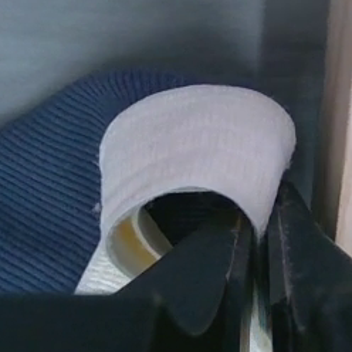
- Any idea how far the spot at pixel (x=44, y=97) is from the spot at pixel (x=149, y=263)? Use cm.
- Straight line: 6.7 centimeters.
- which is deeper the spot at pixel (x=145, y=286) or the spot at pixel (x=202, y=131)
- The spot at pixel (x=202, y=131), it's more distant.
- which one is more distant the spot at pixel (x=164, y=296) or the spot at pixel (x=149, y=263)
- The spot at pixel (x=149, y=263).
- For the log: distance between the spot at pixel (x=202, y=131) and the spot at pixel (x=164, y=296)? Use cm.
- The distance is about 4.6 centimeters.
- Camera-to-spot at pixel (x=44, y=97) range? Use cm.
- 17.1 centimeters, roughly.
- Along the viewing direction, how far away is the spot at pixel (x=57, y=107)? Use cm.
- Somewhere near 16.6 centimeters.
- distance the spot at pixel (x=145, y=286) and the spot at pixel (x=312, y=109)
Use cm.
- That's roughly 9.1 centimeters.
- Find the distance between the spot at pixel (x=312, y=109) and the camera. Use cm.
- That's 16.3 centimeters.
